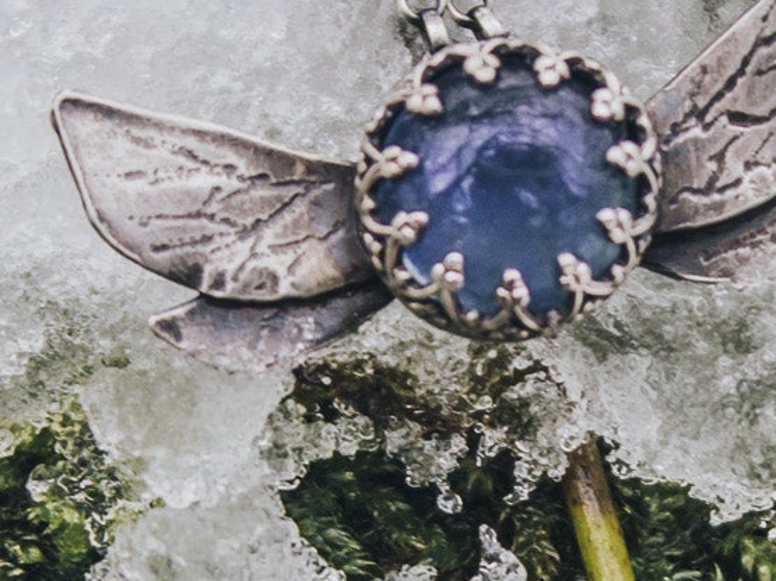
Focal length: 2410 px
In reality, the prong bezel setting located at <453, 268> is 1.3 cm wide.
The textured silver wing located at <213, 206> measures 0.7 cm across.
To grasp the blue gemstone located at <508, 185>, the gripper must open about 1.1 cm.
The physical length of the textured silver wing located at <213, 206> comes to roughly 1.5 cm.
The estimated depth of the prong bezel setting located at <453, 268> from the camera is 10.5 cm.
